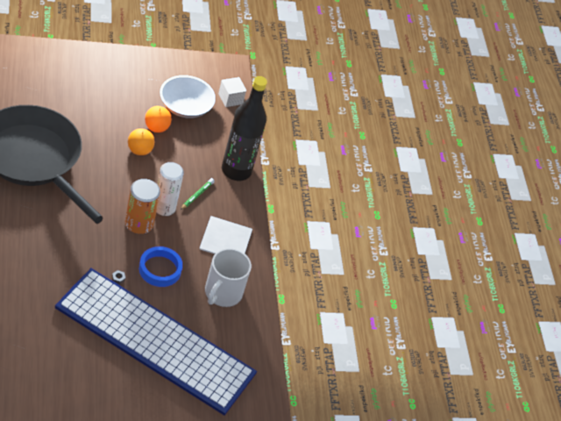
The block at (232, 92) is at a depth of 3.15m.
The camera is separated from the mug at (227, 277) by 2.82m.
As far as I can tell, the pan at (40, 150) is 2.95m from the camera.
Of the pair the spot at (97, 26) and the keyboard at (157, 340), the one farther out is the spot at (97, 26).
